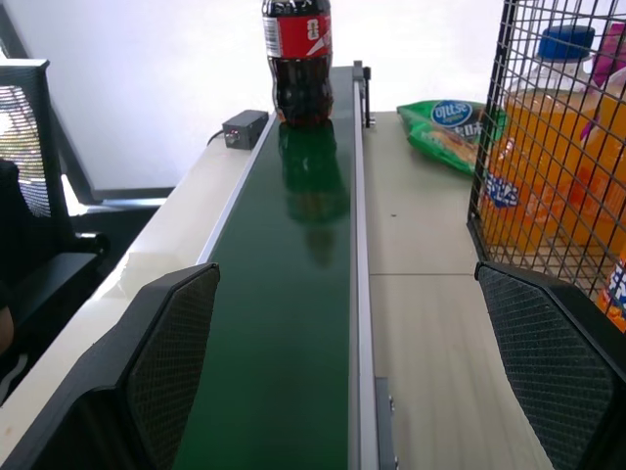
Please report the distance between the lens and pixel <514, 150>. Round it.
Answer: 27 centimeters
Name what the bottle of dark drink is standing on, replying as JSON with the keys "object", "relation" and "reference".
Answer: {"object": "bottle of dark drink", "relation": "on", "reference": "green conveyor belt"}
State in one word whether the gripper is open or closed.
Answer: Open
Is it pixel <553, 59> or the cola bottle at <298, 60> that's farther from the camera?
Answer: The cola bottle at <298, 60>
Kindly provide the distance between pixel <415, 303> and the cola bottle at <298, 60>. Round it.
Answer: 23 centimeters
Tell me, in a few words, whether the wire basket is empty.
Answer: No, it holds orange drinks.
